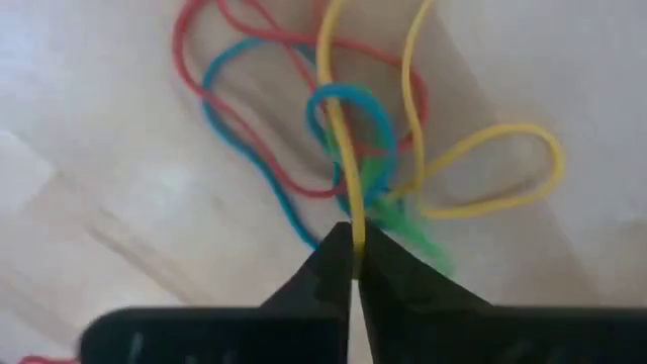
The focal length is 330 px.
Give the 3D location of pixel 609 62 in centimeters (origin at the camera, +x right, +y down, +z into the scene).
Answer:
(7.3, -3.0, 8.3)

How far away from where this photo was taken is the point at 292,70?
9.5cm

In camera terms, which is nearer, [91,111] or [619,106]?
[619,106]

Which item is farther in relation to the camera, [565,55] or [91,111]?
[91,111]

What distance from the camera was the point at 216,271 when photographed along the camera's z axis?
0.480ft

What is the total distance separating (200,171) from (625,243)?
0.484 ft

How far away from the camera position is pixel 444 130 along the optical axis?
0.098 metres

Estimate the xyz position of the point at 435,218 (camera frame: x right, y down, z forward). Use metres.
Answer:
(0.040, 0.014, 0.114)

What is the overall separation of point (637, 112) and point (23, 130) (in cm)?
20.2

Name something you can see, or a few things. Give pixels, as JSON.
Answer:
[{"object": "yellow band", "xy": [352, 178]}]

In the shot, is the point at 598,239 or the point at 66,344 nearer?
the point at 598,239

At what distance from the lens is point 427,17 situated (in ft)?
0.275

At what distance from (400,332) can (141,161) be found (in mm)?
108

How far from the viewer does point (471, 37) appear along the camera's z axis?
0.085m

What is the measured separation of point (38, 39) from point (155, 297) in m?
0.120

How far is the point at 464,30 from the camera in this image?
0.276 feet

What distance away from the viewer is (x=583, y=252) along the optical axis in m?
0.112

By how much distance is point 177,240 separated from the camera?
0.460 ft
